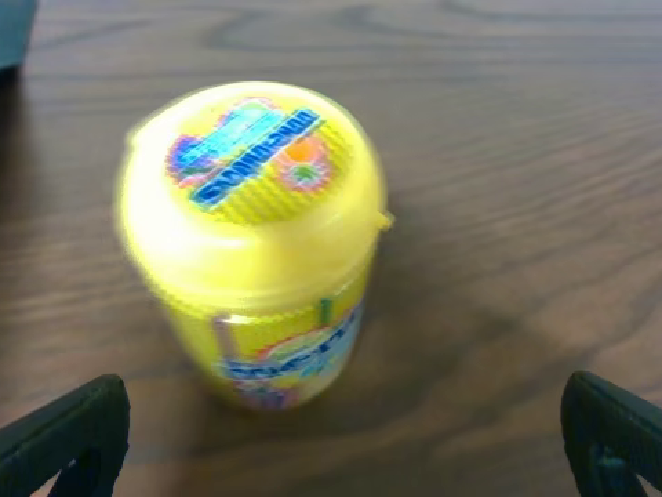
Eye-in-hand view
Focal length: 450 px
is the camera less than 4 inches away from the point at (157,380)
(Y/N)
N.
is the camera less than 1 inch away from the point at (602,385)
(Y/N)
N.
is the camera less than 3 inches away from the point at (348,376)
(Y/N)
N.
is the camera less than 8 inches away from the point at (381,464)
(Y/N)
Y.
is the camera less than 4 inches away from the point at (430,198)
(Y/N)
N.
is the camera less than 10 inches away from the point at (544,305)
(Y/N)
Y.
